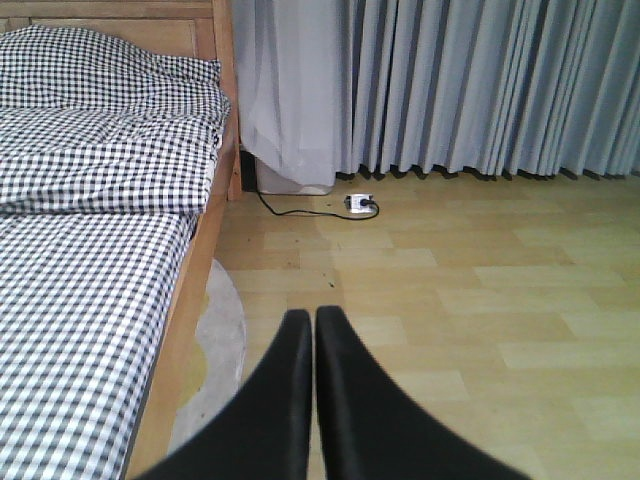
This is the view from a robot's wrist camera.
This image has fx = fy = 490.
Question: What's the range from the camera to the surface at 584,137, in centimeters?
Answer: 228 centimeters

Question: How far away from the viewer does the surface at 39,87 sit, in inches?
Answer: 60 inches

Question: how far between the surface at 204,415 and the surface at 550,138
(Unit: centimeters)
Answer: 192 centimeters

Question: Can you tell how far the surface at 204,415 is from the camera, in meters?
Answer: 1.18 meters

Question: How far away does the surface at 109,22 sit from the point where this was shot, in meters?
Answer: 1.77 meters

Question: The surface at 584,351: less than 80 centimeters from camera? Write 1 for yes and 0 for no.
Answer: 0

